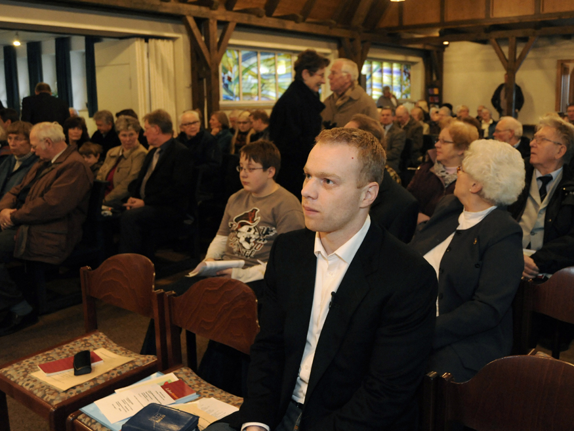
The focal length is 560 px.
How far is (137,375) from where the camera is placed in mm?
2127

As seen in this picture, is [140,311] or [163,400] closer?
[163,400]

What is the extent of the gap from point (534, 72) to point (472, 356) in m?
14.5

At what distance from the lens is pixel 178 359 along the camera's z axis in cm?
220

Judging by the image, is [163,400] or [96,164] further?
[96,164]

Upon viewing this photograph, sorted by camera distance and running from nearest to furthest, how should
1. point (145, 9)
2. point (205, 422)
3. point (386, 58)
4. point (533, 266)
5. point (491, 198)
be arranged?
point (205, 422) → point (491, 198) → point (533, 266) → point (145, 9) → point (386, 58)

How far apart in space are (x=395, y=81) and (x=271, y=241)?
12974 millimetres

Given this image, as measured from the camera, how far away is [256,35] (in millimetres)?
9863

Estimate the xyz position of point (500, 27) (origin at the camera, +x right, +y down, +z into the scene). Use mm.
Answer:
(5062, -4462, 13202)

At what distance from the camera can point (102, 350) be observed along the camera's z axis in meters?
2.28

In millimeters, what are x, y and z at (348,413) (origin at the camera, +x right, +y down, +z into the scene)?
(158, 513, 1446)

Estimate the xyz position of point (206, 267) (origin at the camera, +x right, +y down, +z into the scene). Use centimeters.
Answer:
(-39, 25, 271)

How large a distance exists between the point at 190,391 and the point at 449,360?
916 mm

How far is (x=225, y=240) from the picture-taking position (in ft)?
10.0

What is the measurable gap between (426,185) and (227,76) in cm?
707

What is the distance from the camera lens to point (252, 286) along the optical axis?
9.08ft

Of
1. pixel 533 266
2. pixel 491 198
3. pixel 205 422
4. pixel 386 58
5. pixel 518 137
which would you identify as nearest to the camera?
pixel 205 422

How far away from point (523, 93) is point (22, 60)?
12562 mm

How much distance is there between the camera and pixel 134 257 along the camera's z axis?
2.30 meters

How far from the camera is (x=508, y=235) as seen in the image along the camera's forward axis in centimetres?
205

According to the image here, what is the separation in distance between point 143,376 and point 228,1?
7710 millimetres

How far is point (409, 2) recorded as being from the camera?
13.0 meters

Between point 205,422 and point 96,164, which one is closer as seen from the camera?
point 205,422
